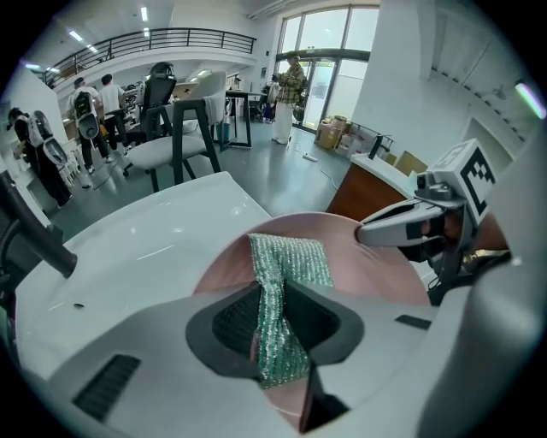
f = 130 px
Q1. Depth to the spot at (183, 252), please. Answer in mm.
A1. Approx. 143 millimeters

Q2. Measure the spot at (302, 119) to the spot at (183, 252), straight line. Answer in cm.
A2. Approx. 471.2 centimeters

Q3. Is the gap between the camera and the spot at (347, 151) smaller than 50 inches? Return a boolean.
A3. False

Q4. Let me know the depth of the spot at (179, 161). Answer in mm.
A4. Approx. 397 millimeters

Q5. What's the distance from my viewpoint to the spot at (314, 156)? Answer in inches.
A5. Approx. 77.3 inches

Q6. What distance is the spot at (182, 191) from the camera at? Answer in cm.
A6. Approx. 19.9 centimeters

